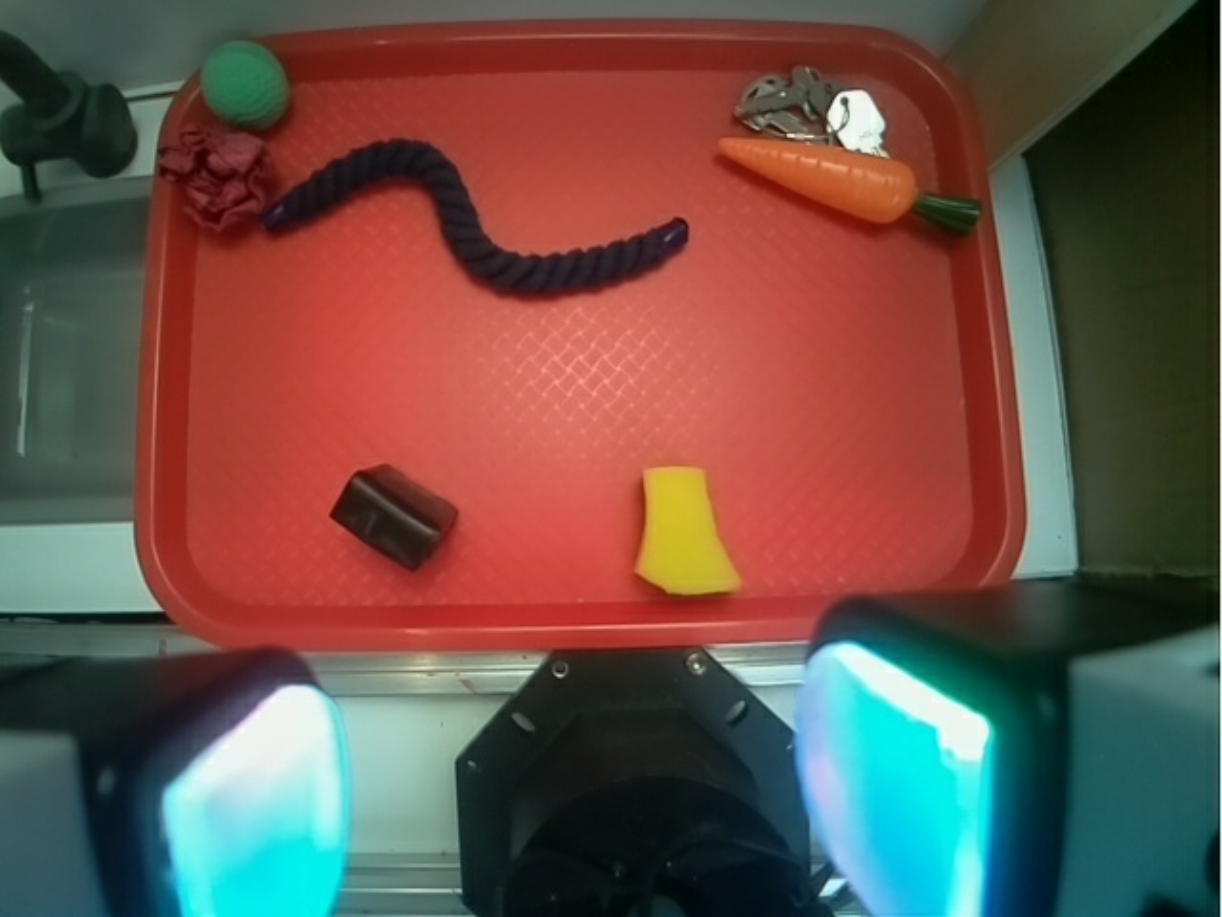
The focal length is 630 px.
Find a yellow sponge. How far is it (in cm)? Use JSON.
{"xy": [682, 533], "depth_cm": 28.1}
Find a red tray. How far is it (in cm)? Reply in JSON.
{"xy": [575, 618], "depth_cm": 27.7}
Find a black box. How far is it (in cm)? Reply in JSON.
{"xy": [394, 514], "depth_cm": 24.9}
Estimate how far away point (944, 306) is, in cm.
30.5
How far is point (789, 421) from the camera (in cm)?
29.9
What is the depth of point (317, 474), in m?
0.294
